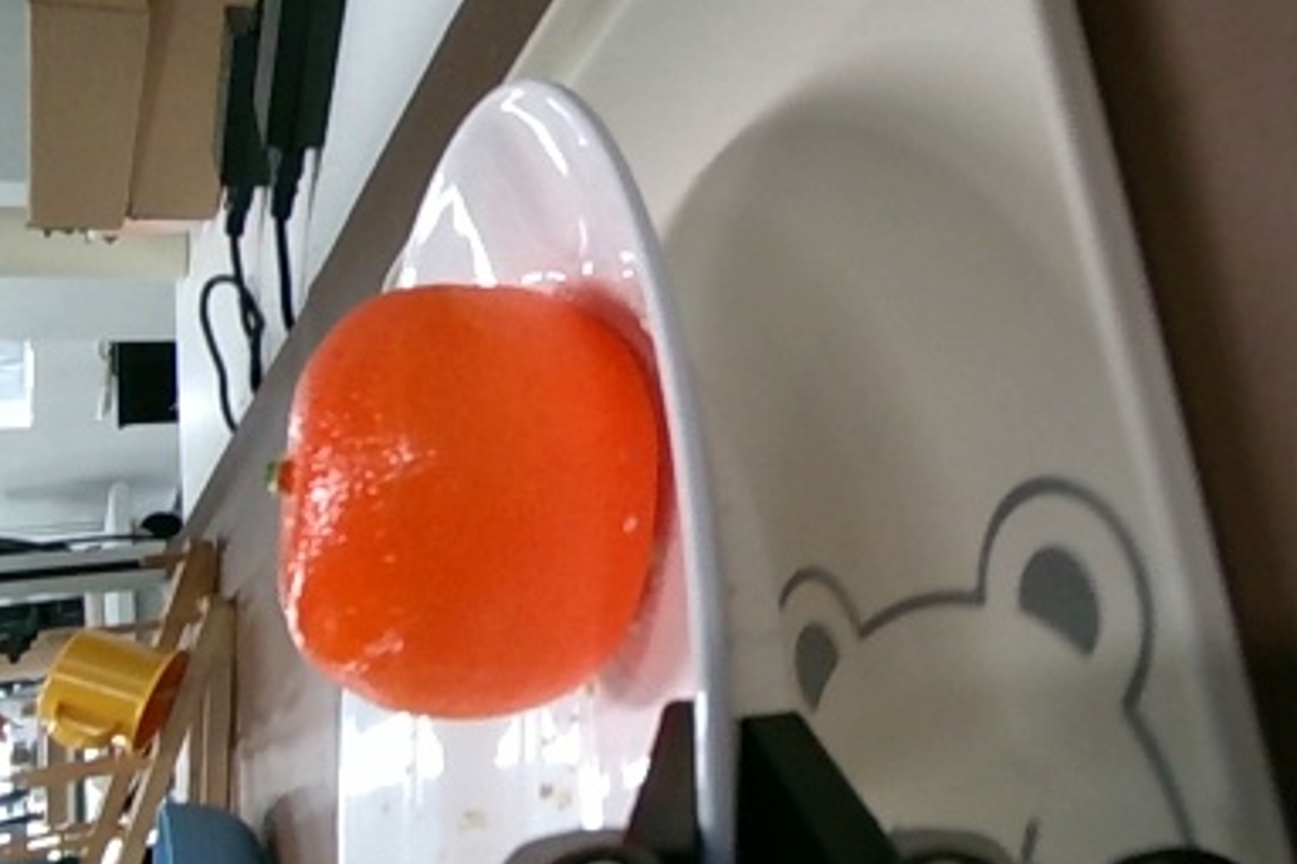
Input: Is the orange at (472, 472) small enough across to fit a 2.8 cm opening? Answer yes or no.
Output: No.
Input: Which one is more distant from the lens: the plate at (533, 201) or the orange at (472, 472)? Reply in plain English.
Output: Between the orange at (472, 472) and the plate at (533, 201), the one that lies farther from the camera is the plate.
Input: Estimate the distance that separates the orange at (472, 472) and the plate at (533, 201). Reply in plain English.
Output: The Euclidean distance from the orange at (472, 472) to the plate at (533, 201) measures 57 mm.
